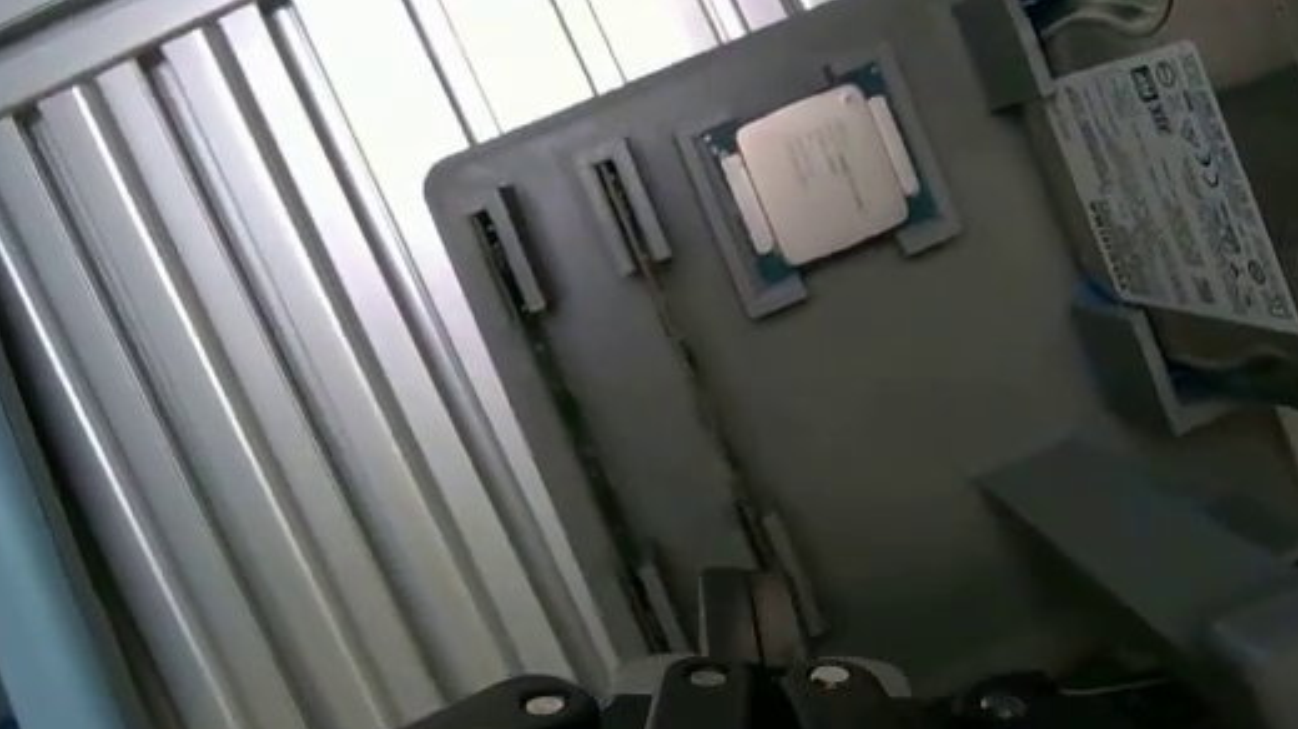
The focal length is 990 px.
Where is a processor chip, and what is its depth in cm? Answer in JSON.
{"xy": [822, 176], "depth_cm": 27.1}
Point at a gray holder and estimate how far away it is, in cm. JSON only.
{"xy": [922, 418], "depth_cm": 28.6}
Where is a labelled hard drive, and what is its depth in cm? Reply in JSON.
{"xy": [1271, 181], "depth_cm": 18.0}
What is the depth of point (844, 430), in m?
0.286
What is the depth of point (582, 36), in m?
0.291
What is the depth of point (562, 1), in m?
0.291
